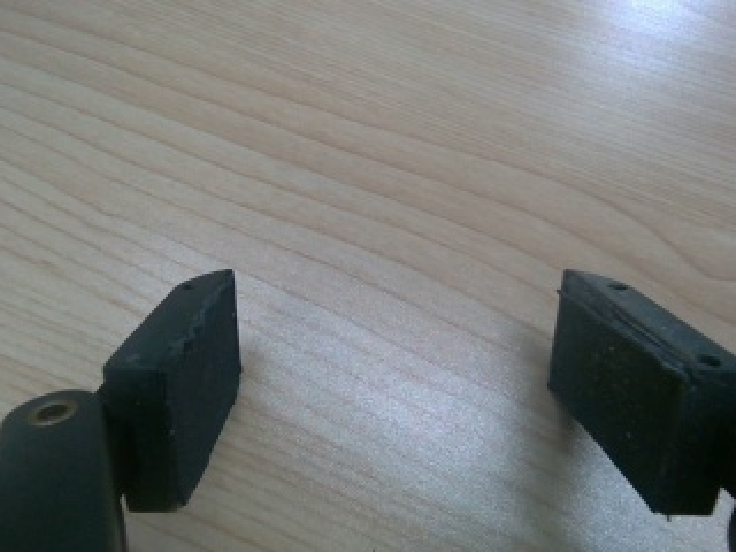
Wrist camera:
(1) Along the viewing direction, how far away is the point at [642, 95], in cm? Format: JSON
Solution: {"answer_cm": 15.1}
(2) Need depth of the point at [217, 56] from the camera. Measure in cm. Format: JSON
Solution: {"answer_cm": 15.7}
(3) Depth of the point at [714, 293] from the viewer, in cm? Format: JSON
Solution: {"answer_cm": 11.8}
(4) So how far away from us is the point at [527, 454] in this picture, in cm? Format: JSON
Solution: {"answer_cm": 10.0}
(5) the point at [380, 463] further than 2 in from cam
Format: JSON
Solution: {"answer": true}
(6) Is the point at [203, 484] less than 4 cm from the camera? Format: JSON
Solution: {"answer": false}
